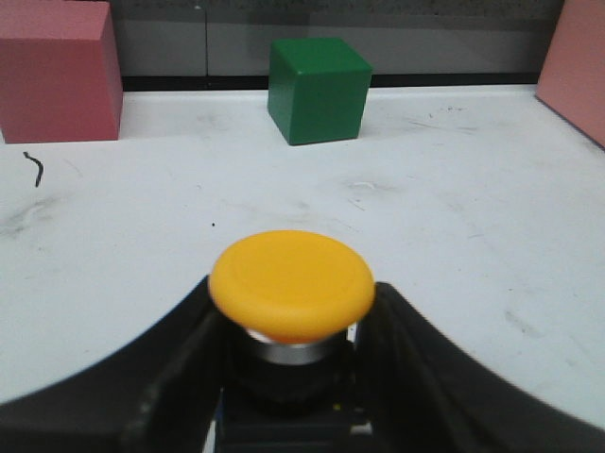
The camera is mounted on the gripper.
Which side edge, right or left, would the pink cube @ column 60, row 70 leave the frame through if it took the longest horizontal path out?
A) left
B) right
B) right

If we keep only the pixel columns to the right of the green cube @ column 319, row 77's center, is the pink cube @ column 60, row 70's center kept?
A) yes
B) no
B) no

